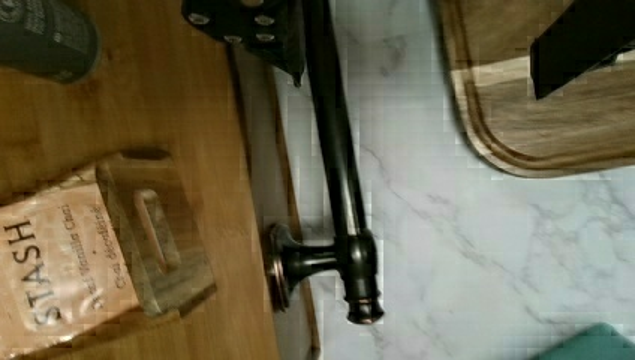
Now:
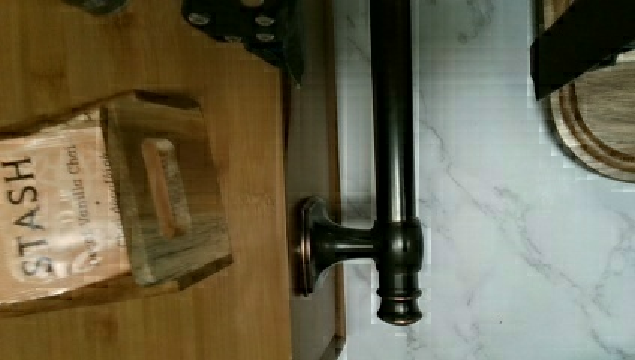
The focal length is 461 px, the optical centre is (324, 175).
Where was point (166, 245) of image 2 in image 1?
[165, 280]
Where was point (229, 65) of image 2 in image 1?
[195, 118]
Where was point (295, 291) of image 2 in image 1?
[274, 308]
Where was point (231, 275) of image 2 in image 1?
[217, 301]
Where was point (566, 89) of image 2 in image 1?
[474, 106]
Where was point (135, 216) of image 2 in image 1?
[138, 258]
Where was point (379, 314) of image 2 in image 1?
[348, 317]
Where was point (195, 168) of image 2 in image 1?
[176, 211]
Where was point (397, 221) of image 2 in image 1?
[353, 234]
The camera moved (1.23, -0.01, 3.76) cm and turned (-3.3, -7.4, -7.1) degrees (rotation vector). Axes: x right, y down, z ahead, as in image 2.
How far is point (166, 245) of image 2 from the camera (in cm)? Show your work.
Same point in image 1: (165, 280)
Lens distortion: small
With the camera's turn undone = (165, 280) rotated by (3.3, 7.4, 7.1) degrees = (221, 233)
Shift in x = 221 - 166 = 55 px
Pixels from centre = 221 - 324 = -103 px
Depth = (focal length · move right - pixels from centre · move ahead) / shift = (461 · 1.23 - (-103) · 3.76) / 55 = (567.03 - (-387.28)) / 55 = 954.31 / 55 = 17.4 cm
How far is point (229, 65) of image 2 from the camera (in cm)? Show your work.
Same point in image 1: (195, 118)
Lens distortion: small
With the camera's turn undone = (195, 118) rotated by (3.3, 7.4, 7.1) degrees = (266, 81)
Shift in x = 266 - 229 = 37 px
Pixels from centre = 266 - 324 = -58 px
Depth = (focal length · move right - pixels from centre · move ahead) / shift = (461 · 1.23 - (-58) · 3.76) / 37 = (567.03 - (-218.08)) / 37 = 785.11 / 37 = 21.2 cm
